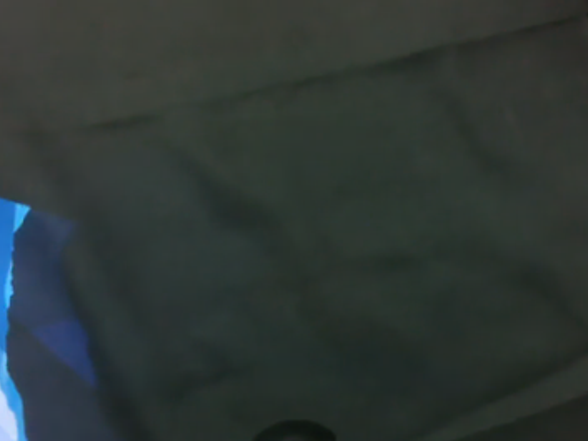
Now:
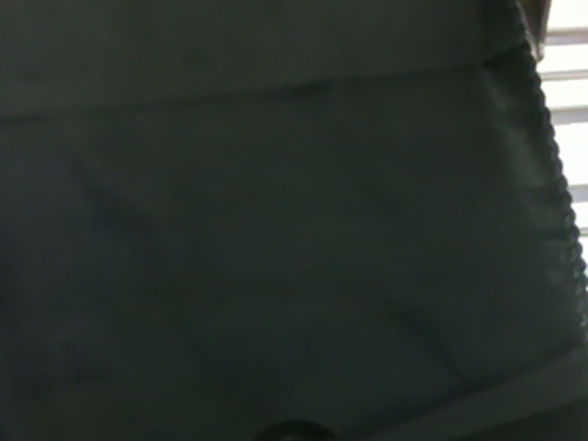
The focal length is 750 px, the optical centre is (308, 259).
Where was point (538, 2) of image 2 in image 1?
out of view
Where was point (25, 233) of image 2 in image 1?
[147, 239]
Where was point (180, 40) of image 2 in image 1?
[279, 22]
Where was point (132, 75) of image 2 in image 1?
[234, 64]
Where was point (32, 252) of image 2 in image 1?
[156, 257]
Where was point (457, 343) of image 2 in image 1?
[585, 300]
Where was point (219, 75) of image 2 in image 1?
[323, 55]
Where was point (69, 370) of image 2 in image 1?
[209, 370]
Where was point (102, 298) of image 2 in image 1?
[233, 296]
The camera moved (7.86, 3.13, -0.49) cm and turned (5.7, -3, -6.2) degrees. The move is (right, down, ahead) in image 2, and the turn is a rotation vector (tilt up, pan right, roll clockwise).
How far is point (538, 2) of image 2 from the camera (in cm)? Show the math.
Same point in image 1: out of view, so can't triangulate
Depth by eye ≈ 35.6 cm
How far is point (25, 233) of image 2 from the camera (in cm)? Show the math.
Same point in image 1: (147, 239)
Lens distortion: small
Corrected for the turn = (147, 239) rotated by (-5.7, 3, 6.2) degrees = (186, 298)
Disparity in x = 186 - 25 = 161 px
Pixels from centre = 186 - 308 = -122 px
Depth = (focal length × move right - pixels from centre × move ahead) / disparity = (750 × 7.86 - (-122) × (-0.49)) / 161 = (5895 - 59.78) / 161 = 5835.22 / 161 = 36.2 cm
